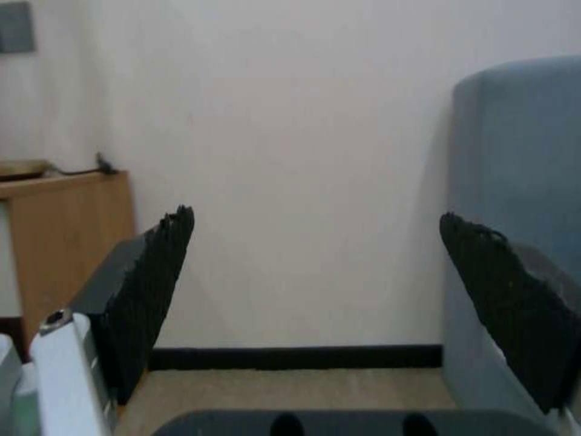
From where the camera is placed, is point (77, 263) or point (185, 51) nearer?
point (77, 263)

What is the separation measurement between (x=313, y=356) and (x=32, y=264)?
64.9 cm

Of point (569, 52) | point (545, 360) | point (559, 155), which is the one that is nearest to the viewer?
point (545, 360)

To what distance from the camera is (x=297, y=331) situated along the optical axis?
0.830 m

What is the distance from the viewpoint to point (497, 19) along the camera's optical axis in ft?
2.292

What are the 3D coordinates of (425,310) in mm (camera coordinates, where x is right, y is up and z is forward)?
(370, -188, 803)

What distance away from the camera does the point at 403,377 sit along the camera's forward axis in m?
0.787

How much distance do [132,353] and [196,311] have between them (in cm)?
80.5

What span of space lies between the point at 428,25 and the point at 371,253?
448 millimetres

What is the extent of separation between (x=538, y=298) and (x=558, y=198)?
2.216 ft

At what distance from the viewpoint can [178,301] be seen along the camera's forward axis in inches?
32.95

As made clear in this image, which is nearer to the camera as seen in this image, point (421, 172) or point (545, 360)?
point (545, 360)

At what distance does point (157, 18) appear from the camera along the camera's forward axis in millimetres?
748

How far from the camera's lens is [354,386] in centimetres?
76.9

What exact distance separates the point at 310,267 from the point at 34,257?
0.586m

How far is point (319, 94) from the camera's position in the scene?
2.455 feet

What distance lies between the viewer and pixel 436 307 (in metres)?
0.800

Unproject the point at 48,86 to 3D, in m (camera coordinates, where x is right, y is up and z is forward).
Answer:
(-0.649, 0.267, 0.782)

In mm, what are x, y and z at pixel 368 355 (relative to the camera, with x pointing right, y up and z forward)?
(220, -287, 822)

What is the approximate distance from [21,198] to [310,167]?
0.581 meters

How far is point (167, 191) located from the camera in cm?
80.0

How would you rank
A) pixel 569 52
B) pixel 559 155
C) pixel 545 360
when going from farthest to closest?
pixel 569 52 > pixel 559 155 > pixel 545 360
